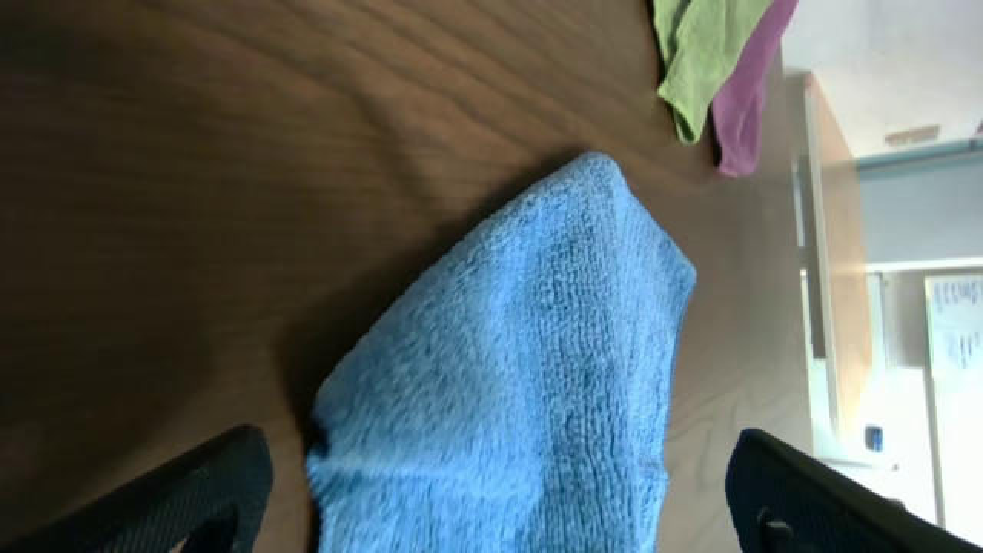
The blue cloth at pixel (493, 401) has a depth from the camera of 169 millimetres.
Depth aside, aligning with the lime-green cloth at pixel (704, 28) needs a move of 167 millimetres right and 77 millimetres up.
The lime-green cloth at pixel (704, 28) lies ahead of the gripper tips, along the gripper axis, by 371 millimetres.
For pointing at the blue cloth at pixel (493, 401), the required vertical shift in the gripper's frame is down.
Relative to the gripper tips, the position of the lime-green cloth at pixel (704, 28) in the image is higher.
